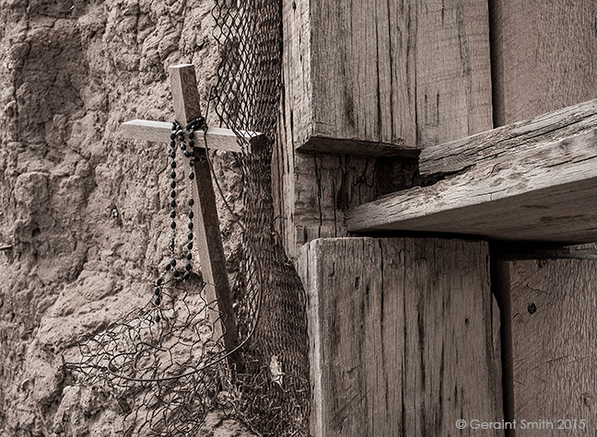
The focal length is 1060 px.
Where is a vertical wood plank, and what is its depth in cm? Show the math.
Location: (204, 213)
Endpoints: (182, 64), (238, 365)
Apparent size = √((238 - 182)² + (365 - 64)²) = 306 px
True size ≈ 36.2 cm
Distance from the camera = focal length · true size / apparent size = 1060 · 36.2 / 306 = 125.4 cm
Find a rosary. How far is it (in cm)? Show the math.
Location: (188, 152)
Endpoints: (158, 321), (192, 120)
Apparent size = √((192 - 158)² + (321 - 120)²) = 204 px
True size ≈ 23.8 cm
Distance from the camera = focal length · true size / apparent size = 1060 · 23.8 / 204 = 123.7 cm
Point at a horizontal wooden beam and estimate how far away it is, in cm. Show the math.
Location: (165, 132)
Endpoints: (121, 127), (261, 134)
Apparent size = √((261 - 121)² + (134 - 127)²) = 140 px
True size ≈ 16.7 cm
Distance from the camera = focal length · true size / apparent size = 1060 · 16.7 / 140 = 126.4 cm
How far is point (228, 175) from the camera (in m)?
1.390
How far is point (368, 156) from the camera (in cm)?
124.7
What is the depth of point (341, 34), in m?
1.198
